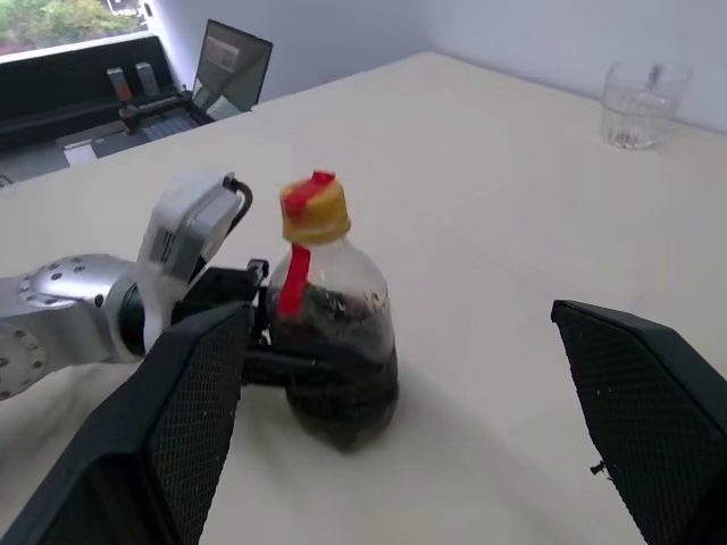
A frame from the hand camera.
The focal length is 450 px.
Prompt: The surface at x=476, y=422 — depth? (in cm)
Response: approx. 28.3 cm

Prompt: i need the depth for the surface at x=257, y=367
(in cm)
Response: approx. 22.9 cm

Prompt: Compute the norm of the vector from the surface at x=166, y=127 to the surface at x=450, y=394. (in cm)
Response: approx. 90.4 cm

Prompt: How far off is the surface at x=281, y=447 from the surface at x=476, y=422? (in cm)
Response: approx. 12.4 cm

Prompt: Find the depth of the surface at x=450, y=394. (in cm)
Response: approx. 30.0 cm

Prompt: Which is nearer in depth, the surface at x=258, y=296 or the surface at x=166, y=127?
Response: the surface at x=258, y=296

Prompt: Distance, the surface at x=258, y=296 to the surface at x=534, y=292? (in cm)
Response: approx. 22.9 cm

